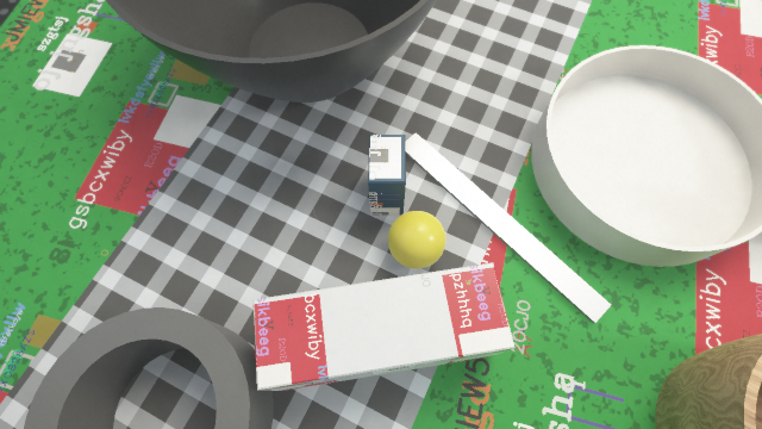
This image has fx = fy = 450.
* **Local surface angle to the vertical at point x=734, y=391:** 0 deg
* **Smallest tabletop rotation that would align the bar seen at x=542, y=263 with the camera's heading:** 41 deg
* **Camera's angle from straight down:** 22 deg
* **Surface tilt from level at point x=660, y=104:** 0 deg
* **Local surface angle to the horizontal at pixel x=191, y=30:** 60 deg
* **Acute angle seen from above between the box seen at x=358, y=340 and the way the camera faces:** 83 deg
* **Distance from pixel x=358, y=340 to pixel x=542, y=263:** 134 mm
